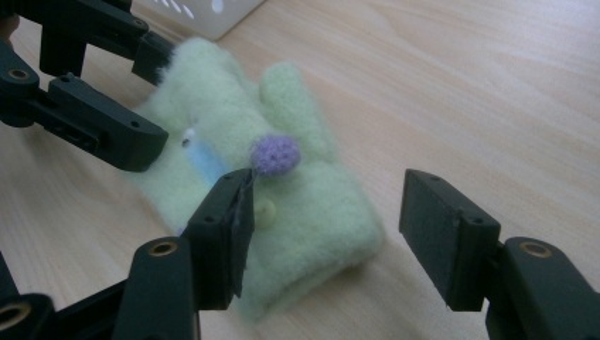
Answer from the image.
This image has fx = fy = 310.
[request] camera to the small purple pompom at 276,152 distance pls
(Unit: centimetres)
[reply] Roughly 10.4 cm
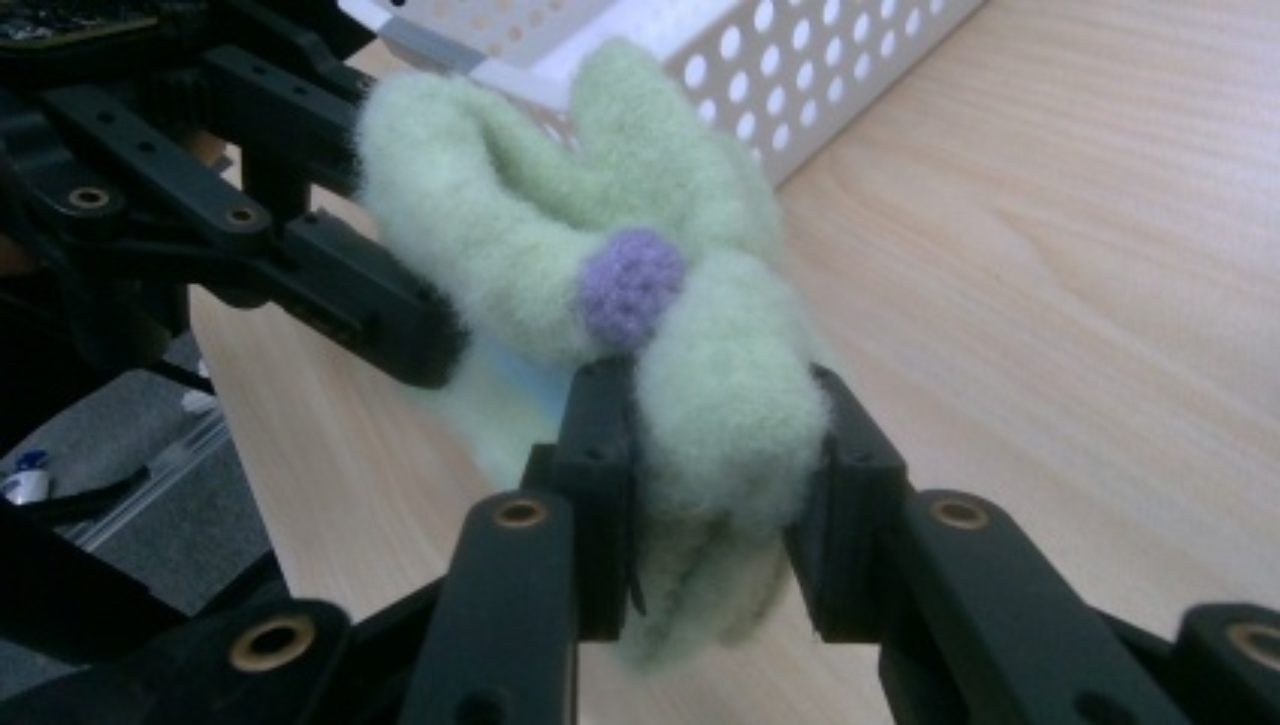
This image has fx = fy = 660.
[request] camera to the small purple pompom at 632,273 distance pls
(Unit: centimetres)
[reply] Roughly 9.1 cm
